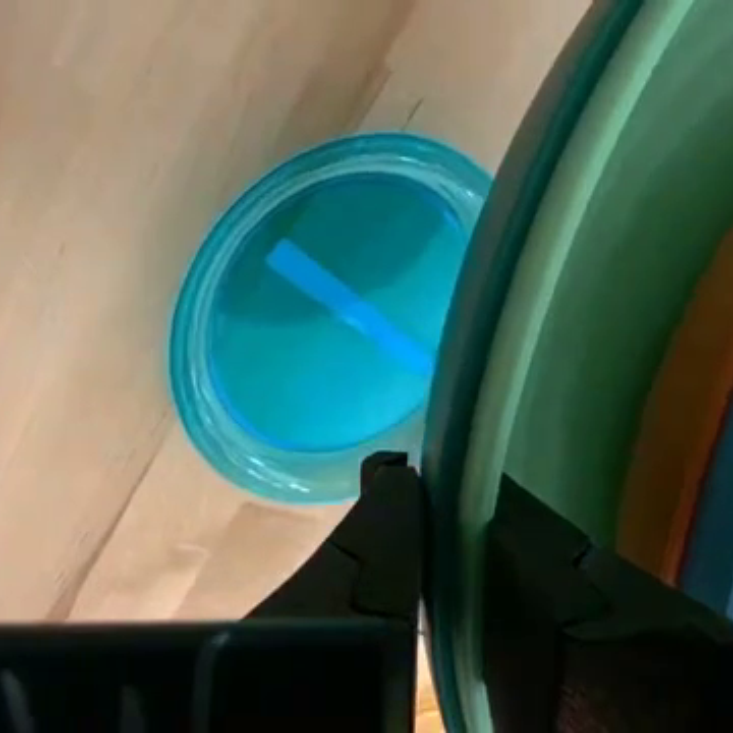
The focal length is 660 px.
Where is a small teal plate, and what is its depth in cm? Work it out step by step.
Pixel: (320, 316)
Edge pixels: (265, 497), (361, 135)
Span in pixels = sqrt((361 - 265)**2 + (497 - 135)**2) = 375 px
Actual span ~ 15.3 cm
Distance = focal length * actual span / span in pixels = 660 * 15.3 / 375 = 26.9 cm
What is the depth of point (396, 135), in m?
0.244
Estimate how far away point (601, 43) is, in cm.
8.5
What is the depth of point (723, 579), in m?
0.106
